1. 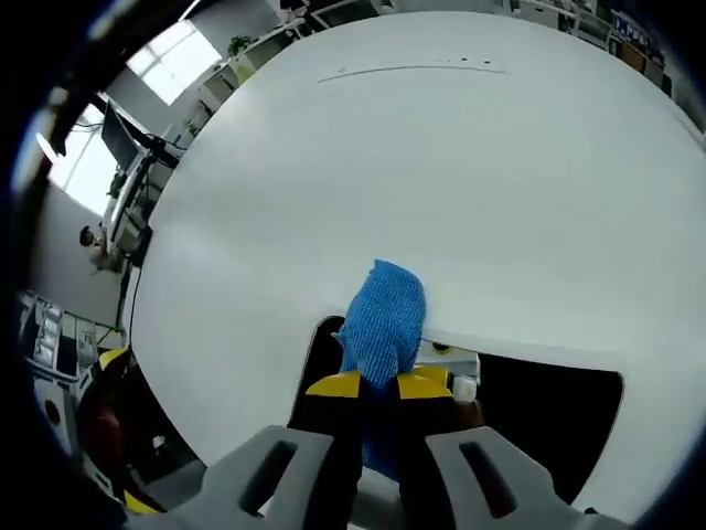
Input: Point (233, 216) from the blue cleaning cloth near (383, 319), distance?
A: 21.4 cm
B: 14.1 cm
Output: A
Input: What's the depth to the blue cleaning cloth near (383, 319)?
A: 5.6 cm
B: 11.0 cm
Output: B
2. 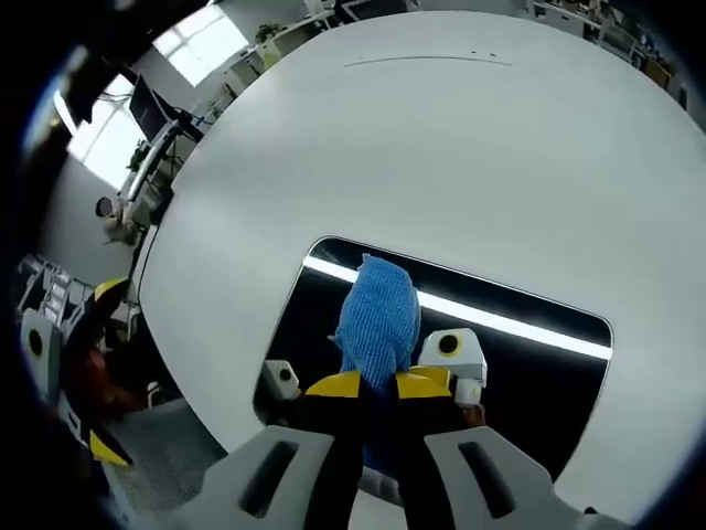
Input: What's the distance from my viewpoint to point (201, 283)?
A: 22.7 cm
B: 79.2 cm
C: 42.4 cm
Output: A
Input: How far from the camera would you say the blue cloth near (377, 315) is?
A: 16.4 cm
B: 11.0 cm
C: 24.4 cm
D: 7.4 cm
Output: B
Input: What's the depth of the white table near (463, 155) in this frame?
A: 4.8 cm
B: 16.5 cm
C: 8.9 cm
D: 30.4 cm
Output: B
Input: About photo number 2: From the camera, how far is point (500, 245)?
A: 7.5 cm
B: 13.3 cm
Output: B
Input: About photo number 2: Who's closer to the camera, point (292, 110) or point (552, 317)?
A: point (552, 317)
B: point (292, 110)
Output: A
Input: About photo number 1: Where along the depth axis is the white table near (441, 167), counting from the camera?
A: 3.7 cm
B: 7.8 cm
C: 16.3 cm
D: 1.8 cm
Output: C
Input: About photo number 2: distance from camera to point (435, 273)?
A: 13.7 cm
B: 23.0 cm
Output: A
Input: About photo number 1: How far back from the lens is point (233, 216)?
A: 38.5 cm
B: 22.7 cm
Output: B
